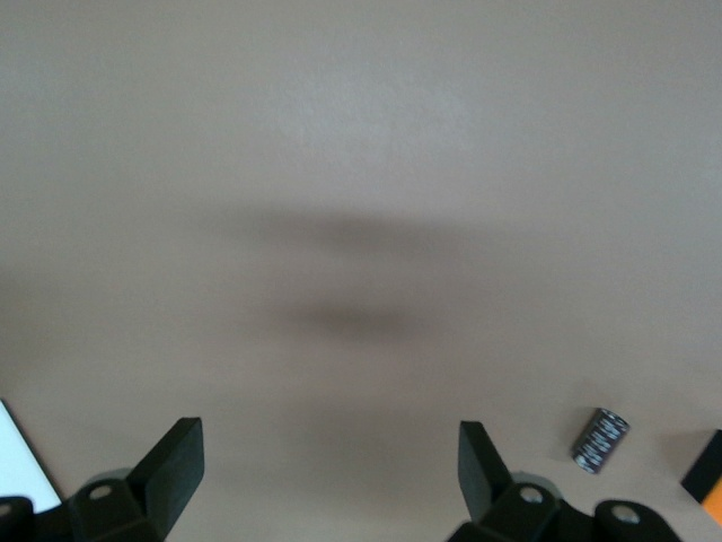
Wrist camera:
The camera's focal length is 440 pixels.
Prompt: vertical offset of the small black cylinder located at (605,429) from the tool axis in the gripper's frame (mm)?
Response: It's 131mm down in the gripper's frame.

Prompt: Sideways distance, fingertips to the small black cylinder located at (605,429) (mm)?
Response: Should be 258mm to the right.

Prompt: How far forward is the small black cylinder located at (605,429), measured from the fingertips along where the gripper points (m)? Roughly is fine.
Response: 0.26m in the pointing direction.

